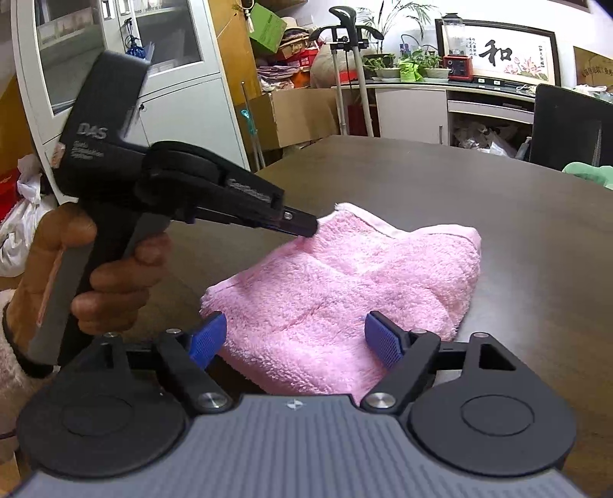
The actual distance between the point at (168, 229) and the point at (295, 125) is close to 139 centimeters.
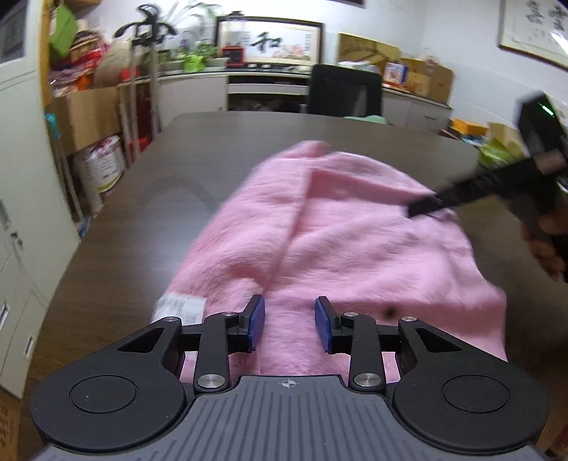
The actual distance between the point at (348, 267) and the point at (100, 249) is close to 22 centimeters.
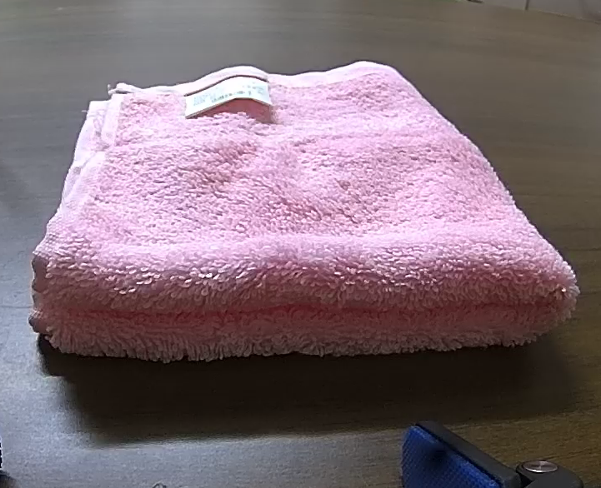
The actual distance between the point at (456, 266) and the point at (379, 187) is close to 6 centimeters.
